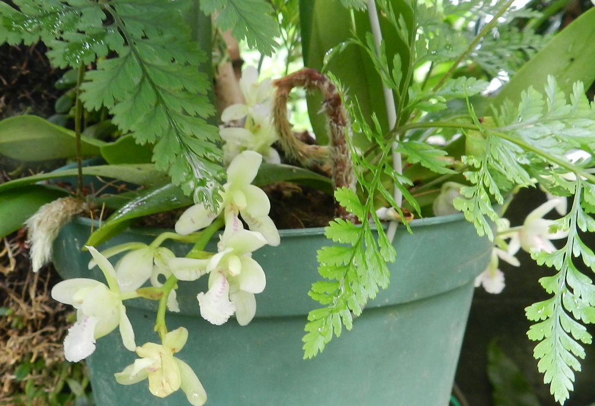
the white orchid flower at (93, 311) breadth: 3.1 cm
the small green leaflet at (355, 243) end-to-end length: 7.4 cm
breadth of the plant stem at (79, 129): 0.2 cm
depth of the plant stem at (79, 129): 23.4 cm
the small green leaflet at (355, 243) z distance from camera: 19.7 cm
